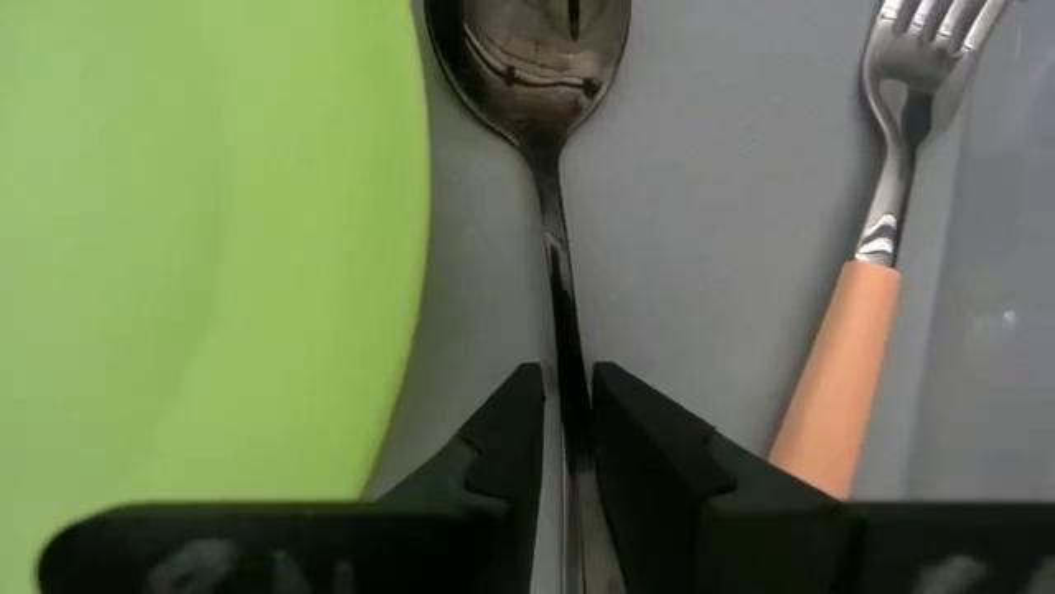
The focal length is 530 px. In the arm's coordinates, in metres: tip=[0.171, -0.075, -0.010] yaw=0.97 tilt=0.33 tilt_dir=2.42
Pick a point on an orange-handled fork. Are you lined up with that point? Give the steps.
Orange-handled fork: at (858, 314)
Where the gripper would land: (576, 384)
Offset right in the image ≈ 0.056 m
Offset up in the image ≈ 0.015 m
Image right, in the arm's axes = (cos(yaw), sin(yaw)) = (cos(0.97), sin(0.97)) = (0.565, 0.825)
Image up, in the arm's axes = (-sin(yaw), cos(yaw)) = (-0.825, 0.565)
Move = offset right × image right + offset up × image up = 0.056 × (0.565, 0.825) + 0.015 × (-0.825, 0.565) = (0.019, 0.055) m
Goal = tip + move = (0.171, -0.075) + (0.019, 0.055) = (0.190, -0.020) m
Length of the move = √(0.019² + 0.055²) = 0.058 m
Lined up (within 0.02 m)? 0.058 ≥ 0.02, so no
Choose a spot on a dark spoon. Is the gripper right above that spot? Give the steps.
Dark spoon: at (531, 66)
Where the gripper would land: (576, 384)
Offset right in the image ≈ -0.009 m
Offset up in the image ≈ 0.065 m
Image right, in the arm's axes = (cos(yaw), sin(yaw)) = (cos(0.97), sin(0.97)) = (0.565, 0.825)
Image up, in the arm's axes = (-sin(yaw), cos(yaw)) = (-0.825, 0.565)
Move = offset right × image right + offset up × image up = -0.009 × (0.565, 0.825) + 0.065 × (-0.825, 0.565) = (-0.059, 0.029) m
Goal = tip + move = (0.171, -0.075) + (-0.059, 0.029) = (0.112, -0.046) m
Length of the move = √((-0.059)² + 0.029²) = 0.066 m
Lined up (within 0.02 m)? 0.066 ≥ 0.02, so no
